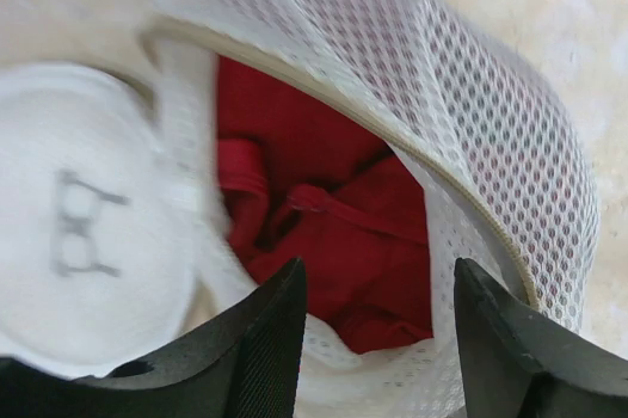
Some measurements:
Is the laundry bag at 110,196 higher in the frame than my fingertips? yes
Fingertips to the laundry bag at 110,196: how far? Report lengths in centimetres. 17.5
